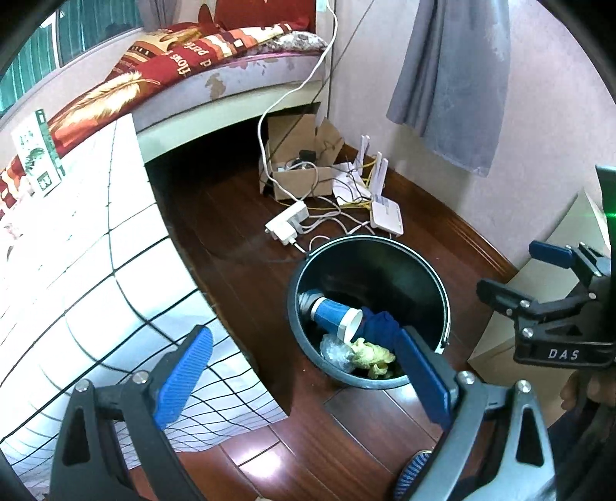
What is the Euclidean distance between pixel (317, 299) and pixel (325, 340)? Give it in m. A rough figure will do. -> It comes to 0.08 m.
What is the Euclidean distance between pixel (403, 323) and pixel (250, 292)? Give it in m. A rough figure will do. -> It comes to 0.38 m.
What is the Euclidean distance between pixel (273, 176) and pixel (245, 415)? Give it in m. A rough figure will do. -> It comes to 0.65 m.
